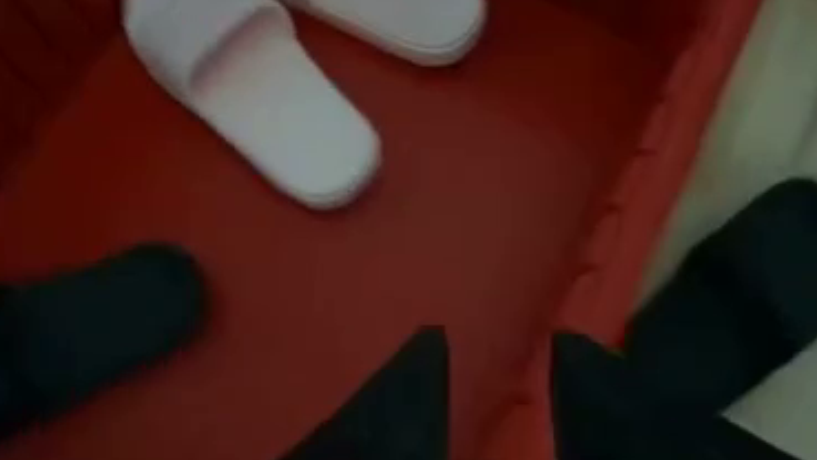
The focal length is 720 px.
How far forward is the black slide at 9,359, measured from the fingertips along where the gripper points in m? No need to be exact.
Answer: 0.30 m
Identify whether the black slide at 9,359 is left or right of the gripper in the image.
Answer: left
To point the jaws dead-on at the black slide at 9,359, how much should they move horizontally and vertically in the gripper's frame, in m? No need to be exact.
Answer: 0.28 m to the left, 0.17 m down
